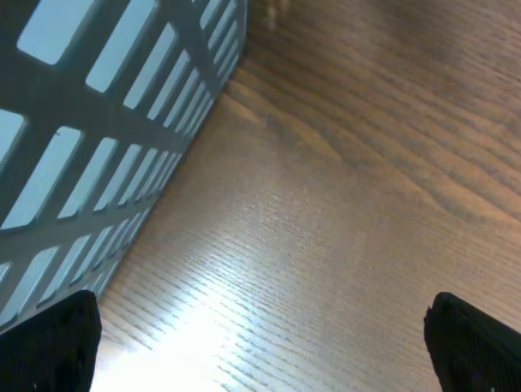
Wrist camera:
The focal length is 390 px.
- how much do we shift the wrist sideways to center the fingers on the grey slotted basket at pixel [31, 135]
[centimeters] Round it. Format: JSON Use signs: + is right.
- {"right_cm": -4}
